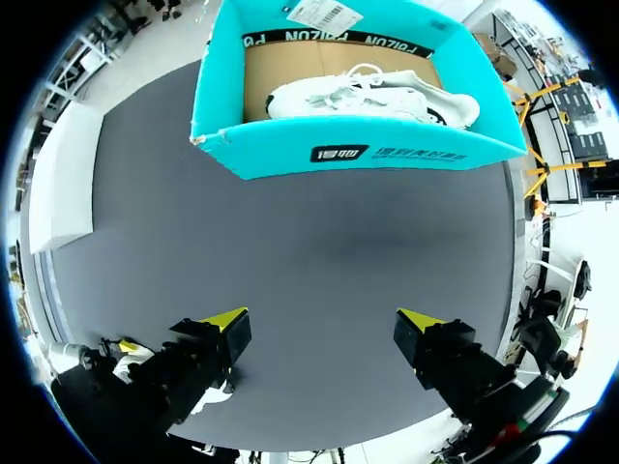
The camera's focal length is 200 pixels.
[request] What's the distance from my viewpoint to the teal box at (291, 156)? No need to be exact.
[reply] 0.20 m
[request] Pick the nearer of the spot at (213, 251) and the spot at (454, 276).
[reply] The spot at (213, 251)
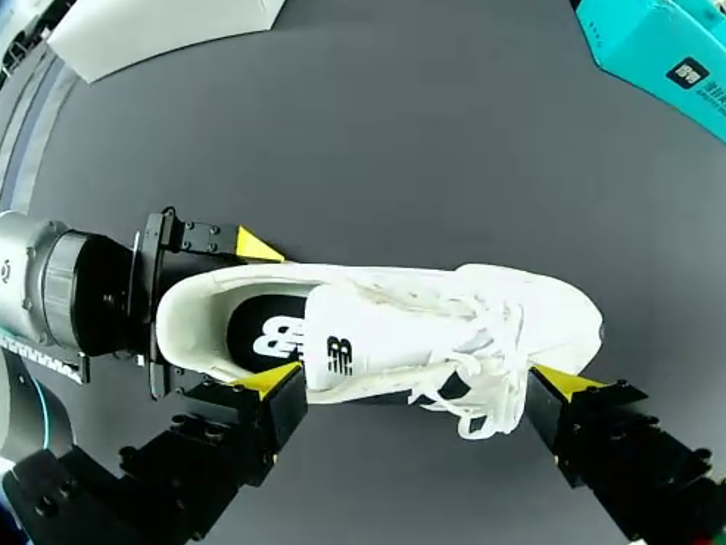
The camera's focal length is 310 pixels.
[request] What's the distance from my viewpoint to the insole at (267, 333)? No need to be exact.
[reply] 0.20 m
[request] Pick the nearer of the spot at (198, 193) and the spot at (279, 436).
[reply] The spot at (279, 436)
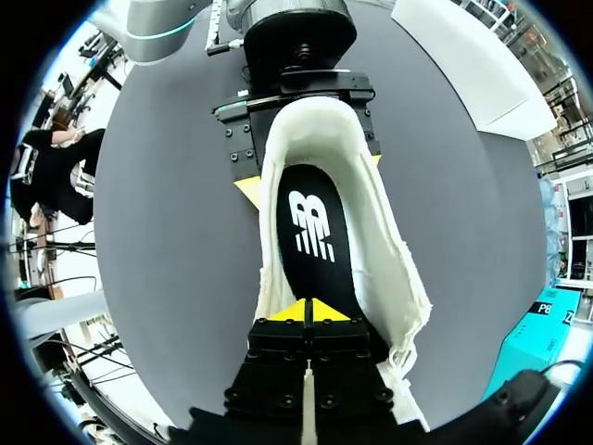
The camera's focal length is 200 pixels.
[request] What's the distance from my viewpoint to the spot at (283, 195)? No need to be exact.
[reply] 0.14 m
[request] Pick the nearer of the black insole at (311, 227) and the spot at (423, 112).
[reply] The black insole at (311, 227)
